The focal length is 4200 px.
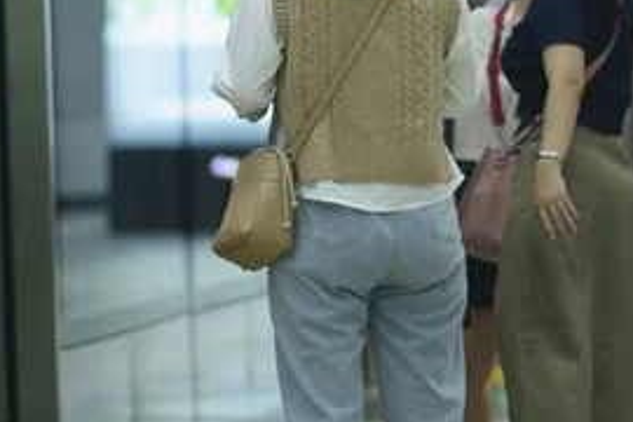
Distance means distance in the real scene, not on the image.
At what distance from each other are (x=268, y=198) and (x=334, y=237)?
0.57 ft

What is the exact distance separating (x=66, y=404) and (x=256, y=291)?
3.11 meters

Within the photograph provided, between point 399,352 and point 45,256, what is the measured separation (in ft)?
10.6

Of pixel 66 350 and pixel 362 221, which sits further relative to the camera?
pixel 66 350

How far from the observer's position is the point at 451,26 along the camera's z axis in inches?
320

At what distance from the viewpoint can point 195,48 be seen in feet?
44.3

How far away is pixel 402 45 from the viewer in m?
7.93

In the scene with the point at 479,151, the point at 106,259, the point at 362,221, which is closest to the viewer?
the point at 362,221

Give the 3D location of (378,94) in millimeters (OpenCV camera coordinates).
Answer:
(117, -218, 7891)

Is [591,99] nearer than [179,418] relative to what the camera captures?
Yes

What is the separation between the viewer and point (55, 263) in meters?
11.2

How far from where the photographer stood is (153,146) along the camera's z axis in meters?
13.1

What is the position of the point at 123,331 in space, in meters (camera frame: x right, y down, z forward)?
(-0.57, 0.35, 12.28)

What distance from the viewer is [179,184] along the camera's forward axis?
44.1 ft

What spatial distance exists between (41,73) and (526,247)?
283 centimetres

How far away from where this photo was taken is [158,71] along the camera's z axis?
42.7 feet

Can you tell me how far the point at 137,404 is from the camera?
1243cm

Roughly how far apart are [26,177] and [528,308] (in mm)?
2837

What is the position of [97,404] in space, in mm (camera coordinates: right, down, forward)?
(-617, 544, 11822)

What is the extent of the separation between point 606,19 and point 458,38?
0.55 metres

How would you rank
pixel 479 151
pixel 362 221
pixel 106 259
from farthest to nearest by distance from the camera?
1. pixel 106 259
2. pixel 479 151
3. pixel 362 221

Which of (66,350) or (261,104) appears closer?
(261,104)

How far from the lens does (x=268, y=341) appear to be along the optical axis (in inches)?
575
